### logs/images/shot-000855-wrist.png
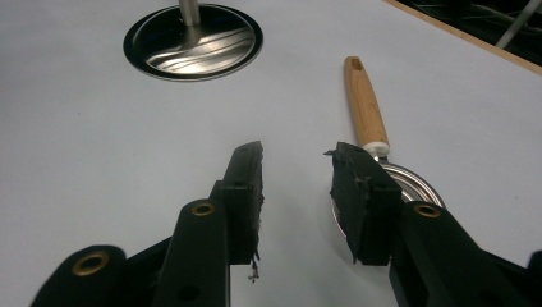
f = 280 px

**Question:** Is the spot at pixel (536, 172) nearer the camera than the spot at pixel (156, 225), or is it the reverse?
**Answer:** The spot at pixel (156, 225)

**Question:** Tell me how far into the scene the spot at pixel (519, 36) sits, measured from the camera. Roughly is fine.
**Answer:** Approx. 141 cm

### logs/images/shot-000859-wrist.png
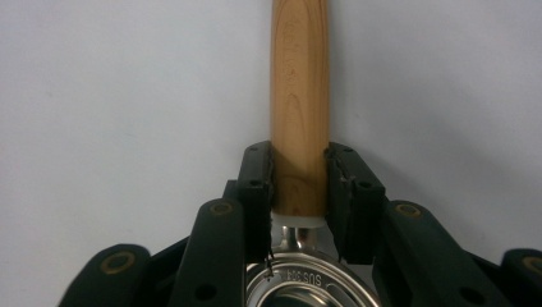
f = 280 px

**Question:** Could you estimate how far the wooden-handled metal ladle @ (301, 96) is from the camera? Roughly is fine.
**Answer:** Approx. 9 cm

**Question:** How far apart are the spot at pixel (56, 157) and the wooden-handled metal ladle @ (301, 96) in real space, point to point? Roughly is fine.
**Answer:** Approx. 12 cm

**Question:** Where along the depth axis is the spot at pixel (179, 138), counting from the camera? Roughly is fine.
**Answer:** Approx. 12 cm

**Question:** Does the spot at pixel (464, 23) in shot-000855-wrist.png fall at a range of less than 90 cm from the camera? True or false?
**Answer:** False

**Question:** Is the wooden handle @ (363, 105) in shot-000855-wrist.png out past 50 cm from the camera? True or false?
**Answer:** False

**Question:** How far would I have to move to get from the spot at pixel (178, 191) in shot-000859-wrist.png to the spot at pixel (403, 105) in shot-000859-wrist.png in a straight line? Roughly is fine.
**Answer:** Approx. 10 cm

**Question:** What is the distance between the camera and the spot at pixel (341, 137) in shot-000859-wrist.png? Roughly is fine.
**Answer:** Approx. 11 cm

